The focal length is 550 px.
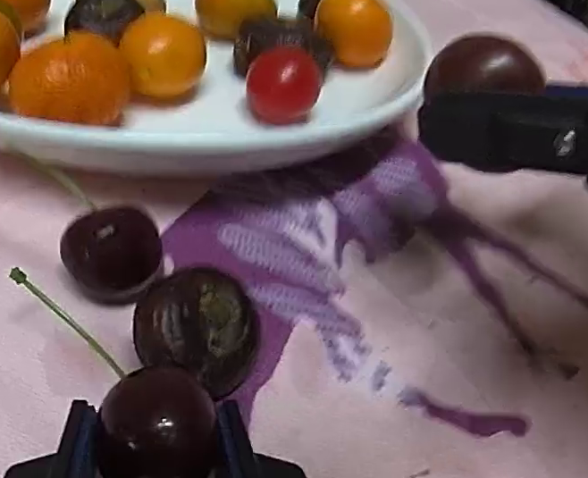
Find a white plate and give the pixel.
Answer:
(357, 101)

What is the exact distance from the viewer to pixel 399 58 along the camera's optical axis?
25.7cm

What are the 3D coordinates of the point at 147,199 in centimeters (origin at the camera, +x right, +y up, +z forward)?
(-4.9, 1.4, 18.2)

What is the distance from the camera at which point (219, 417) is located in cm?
10.9

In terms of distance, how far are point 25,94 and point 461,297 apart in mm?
165

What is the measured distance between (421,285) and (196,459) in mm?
112

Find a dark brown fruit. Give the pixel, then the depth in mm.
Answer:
[197, 328], 132 mm

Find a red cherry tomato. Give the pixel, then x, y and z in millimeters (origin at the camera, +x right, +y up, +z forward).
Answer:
(283, 82), at (-2, 59, 202)

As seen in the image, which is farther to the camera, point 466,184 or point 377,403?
point 466,184

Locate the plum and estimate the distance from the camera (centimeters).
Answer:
(483,67), 13.6 centimeters

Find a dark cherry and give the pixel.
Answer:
(158,448)

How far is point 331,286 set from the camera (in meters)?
0.179

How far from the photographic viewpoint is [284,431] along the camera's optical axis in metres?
0.141

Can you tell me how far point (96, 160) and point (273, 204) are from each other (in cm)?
6.6

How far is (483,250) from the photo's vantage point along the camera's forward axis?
0.682 feet

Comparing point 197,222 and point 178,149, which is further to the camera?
point 197,222

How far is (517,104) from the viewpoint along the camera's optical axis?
120mm

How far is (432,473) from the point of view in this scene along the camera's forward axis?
5.53 inches

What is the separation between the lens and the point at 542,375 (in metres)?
0.173

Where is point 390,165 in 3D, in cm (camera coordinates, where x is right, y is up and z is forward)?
(4.1, 3.0, 22.6)

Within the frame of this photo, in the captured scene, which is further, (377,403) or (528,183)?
(528,183)
